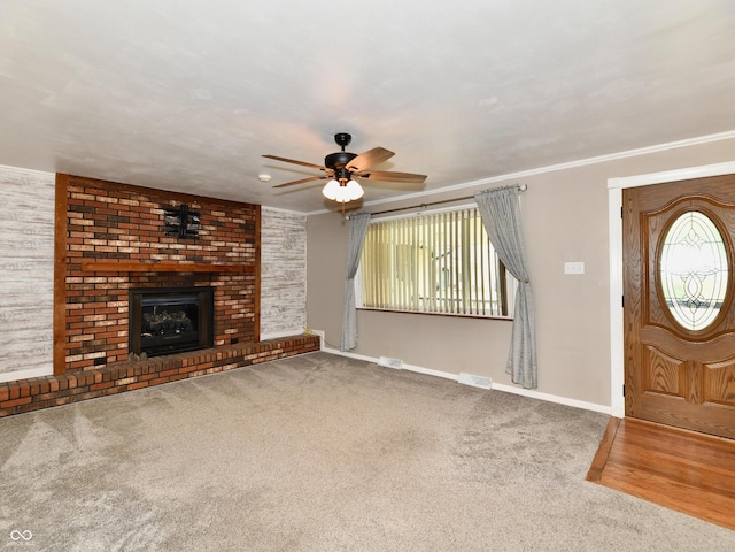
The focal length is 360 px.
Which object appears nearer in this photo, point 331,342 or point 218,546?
point 218,546

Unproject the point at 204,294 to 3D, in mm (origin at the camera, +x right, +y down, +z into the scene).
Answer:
(-2335, 272, 5160)

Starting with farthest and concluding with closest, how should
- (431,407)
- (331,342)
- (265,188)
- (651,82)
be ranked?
(331,342)
(265,188)
(431,407)
(651,82)

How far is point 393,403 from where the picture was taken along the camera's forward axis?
3.71m

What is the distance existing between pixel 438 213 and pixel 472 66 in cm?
277

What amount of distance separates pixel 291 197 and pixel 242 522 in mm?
4026

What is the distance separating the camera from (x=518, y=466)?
2.50 meters

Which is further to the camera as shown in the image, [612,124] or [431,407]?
[431,407]

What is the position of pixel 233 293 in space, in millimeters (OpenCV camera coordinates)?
(-2023, 269, 5430)

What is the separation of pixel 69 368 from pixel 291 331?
2.96m

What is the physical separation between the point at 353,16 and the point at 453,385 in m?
3.79

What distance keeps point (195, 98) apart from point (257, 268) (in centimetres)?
366

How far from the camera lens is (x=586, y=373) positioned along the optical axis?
356 centimetres

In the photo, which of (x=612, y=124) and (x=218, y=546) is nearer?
(x=218, y=546)

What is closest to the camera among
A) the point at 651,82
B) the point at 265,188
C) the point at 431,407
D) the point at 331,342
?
the point at 651,82

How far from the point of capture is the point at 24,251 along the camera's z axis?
376cm

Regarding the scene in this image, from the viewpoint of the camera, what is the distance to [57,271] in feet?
12.8

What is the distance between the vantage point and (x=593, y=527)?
1902 millimetres

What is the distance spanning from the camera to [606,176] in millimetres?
3434

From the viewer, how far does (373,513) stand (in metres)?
2.01

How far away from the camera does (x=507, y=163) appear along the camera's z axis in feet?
11.9

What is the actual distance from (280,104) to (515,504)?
2.82 metres

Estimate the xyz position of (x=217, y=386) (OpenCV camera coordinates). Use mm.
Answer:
(-1776, 1313, 4254)
